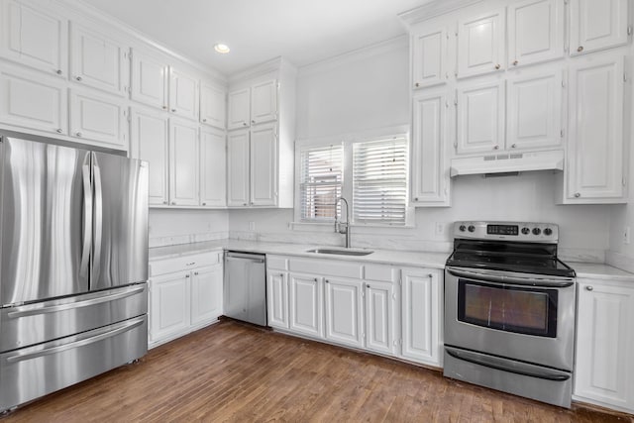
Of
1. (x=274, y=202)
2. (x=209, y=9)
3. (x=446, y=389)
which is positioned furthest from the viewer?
(x=274, y=202)

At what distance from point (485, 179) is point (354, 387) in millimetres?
2132

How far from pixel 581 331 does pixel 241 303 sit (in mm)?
3041

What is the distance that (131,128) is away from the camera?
9.92 feet

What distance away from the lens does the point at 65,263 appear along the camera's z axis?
7.04ft

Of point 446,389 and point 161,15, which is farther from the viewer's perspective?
point 161,15

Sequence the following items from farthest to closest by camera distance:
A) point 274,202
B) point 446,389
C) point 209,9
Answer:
point 274,202
point 209,9
point 446,389

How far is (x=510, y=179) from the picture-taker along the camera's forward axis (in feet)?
8.88

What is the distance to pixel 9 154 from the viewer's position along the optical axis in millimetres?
1904

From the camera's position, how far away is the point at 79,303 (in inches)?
87.5

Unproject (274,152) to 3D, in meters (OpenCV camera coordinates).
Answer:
(-0.52, -0.73, 3.73)

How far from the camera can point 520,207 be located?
8.77ft

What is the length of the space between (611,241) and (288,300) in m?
2.79

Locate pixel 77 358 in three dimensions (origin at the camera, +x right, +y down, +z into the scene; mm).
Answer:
(-1741, 1067, 2209)

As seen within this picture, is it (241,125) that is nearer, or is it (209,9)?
(209,9)

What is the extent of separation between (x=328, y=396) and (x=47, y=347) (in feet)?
6.46

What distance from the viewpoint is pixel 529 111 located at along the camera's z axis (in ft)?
7.84

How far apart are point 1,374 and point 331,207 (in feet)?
9.87

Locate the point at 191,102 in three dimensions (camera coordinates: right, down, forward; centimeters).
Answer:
(-150, -131, 364)

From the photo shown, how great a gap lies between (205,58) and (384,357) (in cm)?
379

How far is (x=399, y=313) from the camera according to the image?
2.60 metres

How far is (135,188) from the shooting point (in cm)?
257
